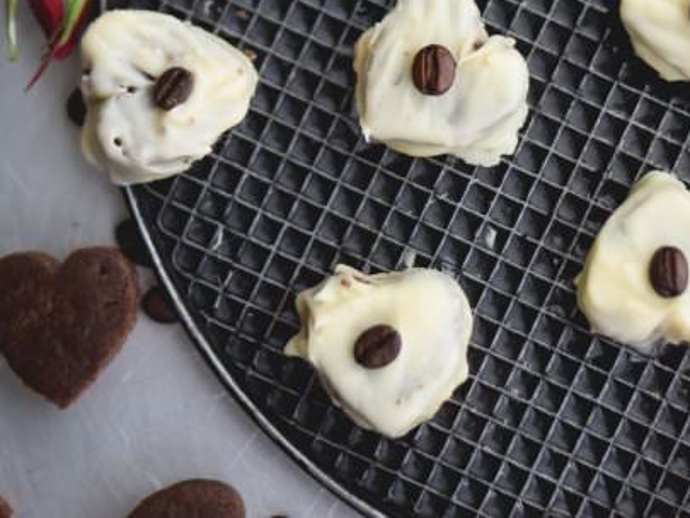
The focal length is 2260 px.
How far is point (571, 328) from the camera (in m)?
0.473
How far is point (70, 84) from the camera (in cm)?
48.8
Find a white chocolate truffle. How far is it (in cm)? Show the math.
Pixel: (416, 345)
Edge pixels: (300, 316), (467, 370)
Apparent size = √((467 − 300)² + (370 − 316)²) = 176 px
Real size ≈ 3.6 cm
Depth = focal length × real size / apparent size = 2260 × 3.6 / 176 = 46.2 cm
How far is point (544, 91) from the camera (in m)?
0.476
